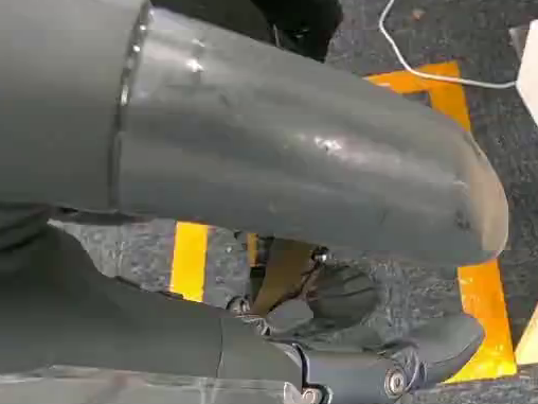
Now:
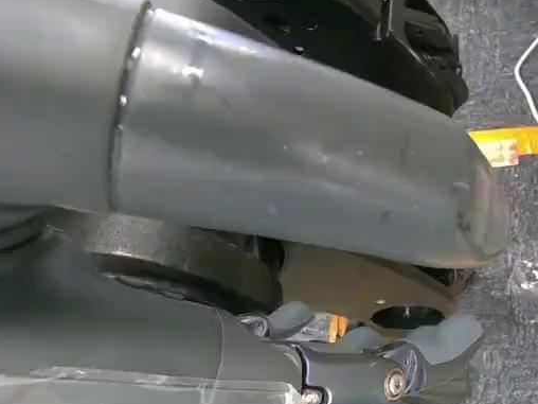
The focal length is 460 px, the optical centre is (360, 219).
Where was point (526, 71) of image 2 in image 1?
[389, 24]
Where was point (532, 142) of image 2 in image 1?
[402, 84]
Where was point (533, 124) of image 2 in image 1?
[401, 69]
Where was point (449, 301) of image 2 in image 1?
hidden
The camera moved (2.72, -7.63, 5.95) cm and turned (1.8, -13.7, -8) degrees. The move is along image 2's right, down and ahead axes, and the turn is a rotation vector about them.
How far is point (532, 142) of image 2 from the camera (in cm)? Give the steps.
Same point in image 1: (402, 84)
Lens distortion: small
Corrected for the turn = (402, 84) rotated by (-1.8, 13.7, 8) degrees = (535, 108)
Disparity in y = 108 - 142 = -34 px
Pixels from centre = 108 - 219 = -111 px
Depth = (focal length × move down - pixels from centre × move ahead) / disparity = (460 × (-7.63) - (-111) × 5.95) / (-34) = (-3509.8 - (-660.45)) / (-34) = -2849.35 / (-34) = 83.8 cm
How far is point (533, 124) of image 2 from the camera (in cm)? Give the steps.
Same point in image 1: (401, 69)
Lens distortion: small
Corrected for the turn = (401, 69) rotated by (-1.8, 13.7, 8) degrees = (536, 92)
Disparity in y = 92 - 124 = -32 px
Pixels from centre = 92 - 219 = -127 px
Depth = (focal length × move down - pixels from centre × move ahead) / disparity = (460 × (-7.63) - (-127) × 5.95) / (-32) = (-3509.8 - (-755.65)) / (-32) = -2754.15 / (-32) = 86.1 cm
